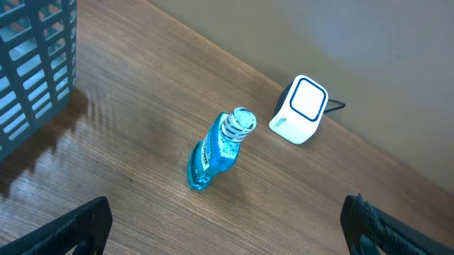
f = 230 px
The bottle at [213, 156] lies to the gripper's left.
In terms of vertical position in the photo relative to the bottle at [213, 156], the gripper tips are further down.
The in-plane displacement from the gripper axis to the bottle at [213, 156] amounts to 1.6cm to the left and 8.7cm down.
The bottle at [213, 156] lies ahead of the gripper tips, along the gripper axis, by 17.3cm.
